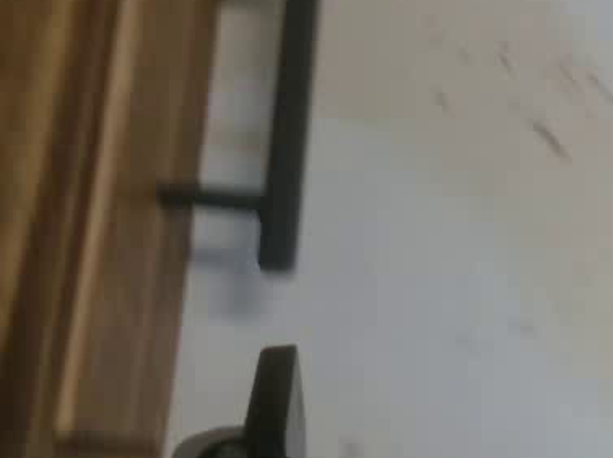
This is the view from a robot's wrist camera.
the spot at pixel (573, 359) depth ... 42.6 cm.
the spot at pixel (578, 88) depth value ... 44.8 cm.
the spot at pixel (465, 41) depth ... 45.5 cm.
